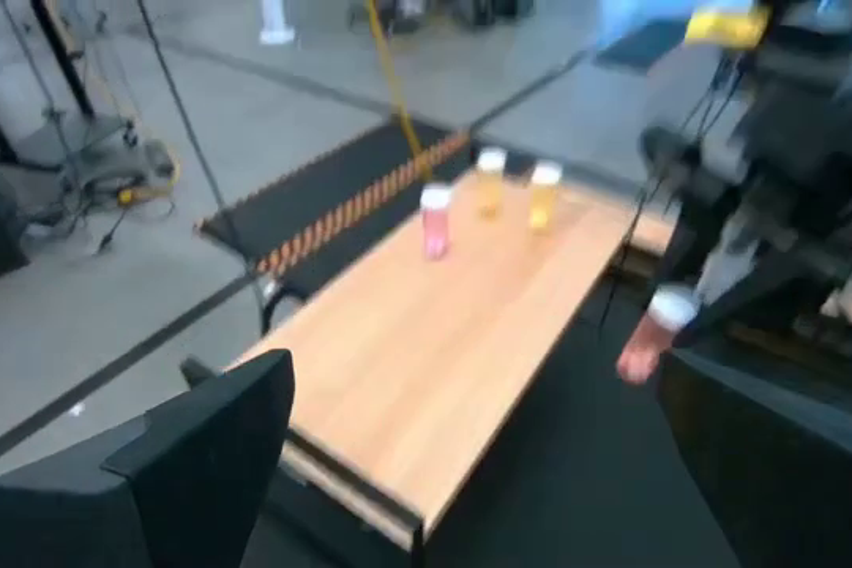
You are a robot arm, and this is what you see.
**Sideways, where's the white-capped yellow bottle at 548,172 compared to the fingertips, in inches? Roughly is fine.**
Best guess: 4 inches right.

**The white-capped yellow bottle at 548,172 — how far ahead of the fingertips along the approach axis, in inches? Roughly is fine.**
16 inches in the pointing direction.

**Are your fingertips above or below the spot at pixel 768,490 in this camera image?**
The fingertips appear above the spot at pixel 768,490 in the camera image.

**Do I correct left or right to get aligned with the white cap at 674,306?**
Right, I think.

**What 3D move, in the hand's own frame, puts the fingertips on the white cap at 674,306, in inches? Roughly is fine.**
Move the gripper 5 inches right, 2 inches down and 7 inches forward.

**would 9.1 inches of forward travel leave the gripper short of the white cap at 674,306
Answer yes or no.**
No.

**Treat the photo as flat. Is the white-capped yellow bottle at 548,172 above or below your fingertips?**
The white-capped yellow bottle at 548,172 appears above the fingertips in the photo.

